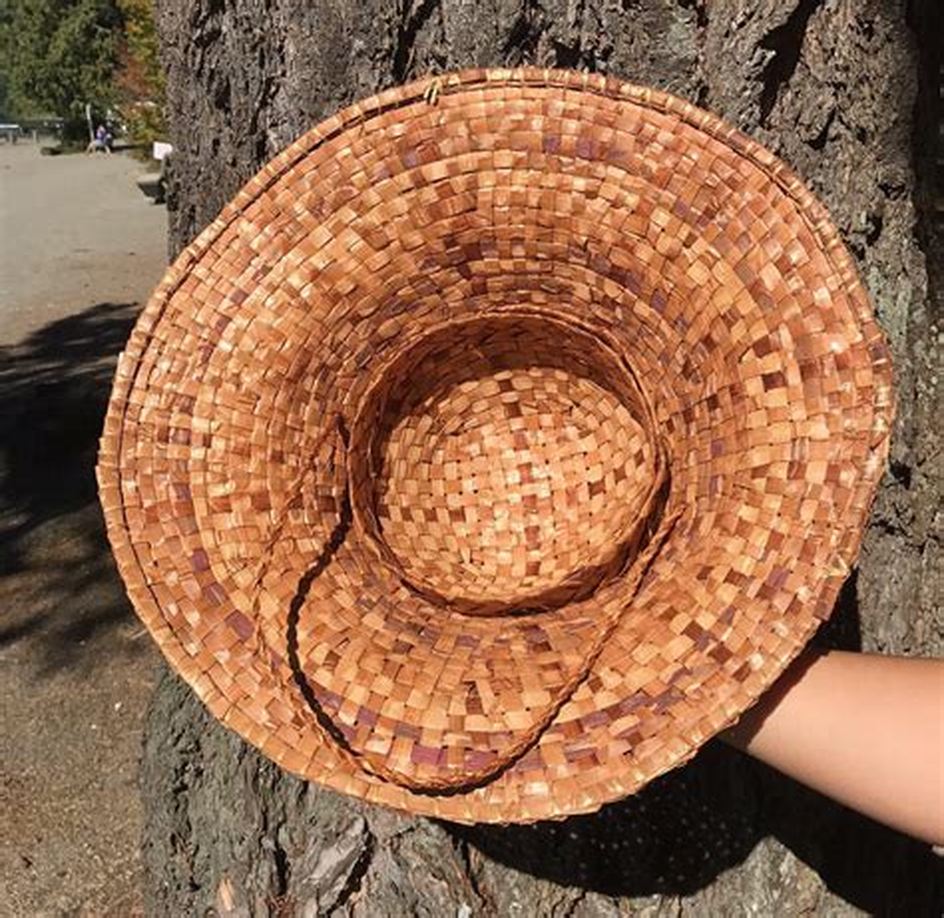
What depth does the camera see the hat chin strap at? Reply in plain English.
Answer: 69.7cm from the camera.
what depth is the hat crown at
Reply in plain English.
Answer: The hat crown sits about 92.7cm away.
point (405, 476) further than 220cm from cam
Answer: no
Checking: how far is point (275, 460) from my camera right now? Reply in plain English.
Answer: The camera is 79.2cm from point (275, 460).
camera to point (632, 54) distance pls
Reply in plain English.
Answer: Roughly 77.9cm from the viewpoint.
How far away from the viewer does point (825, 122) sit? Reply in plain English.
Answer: I'd estimate 77.5cm.
